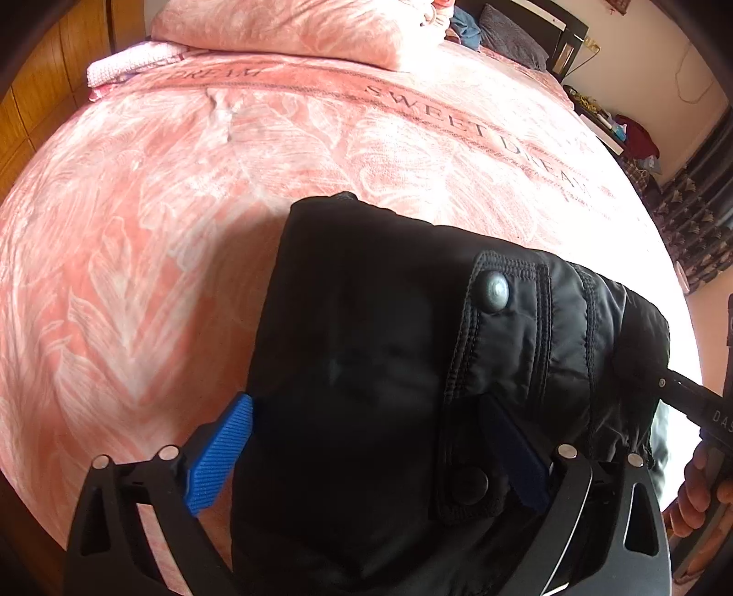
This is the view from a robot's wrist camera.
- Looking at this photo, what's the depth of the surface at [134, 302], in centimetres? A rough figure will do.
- 15 cm
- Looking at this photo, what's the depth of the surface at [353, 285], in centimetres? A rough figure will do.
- 11 cm
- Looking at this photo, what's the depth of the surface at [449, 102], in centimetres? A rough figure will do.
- 36 cm
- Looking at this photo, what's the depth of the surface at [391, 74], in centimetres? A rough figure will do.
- 37 cm
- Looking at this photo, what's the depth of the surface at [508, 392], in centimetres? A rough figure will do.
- 10 cm
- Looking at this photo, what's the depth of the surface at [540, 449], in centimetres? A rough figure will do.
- 7 cm
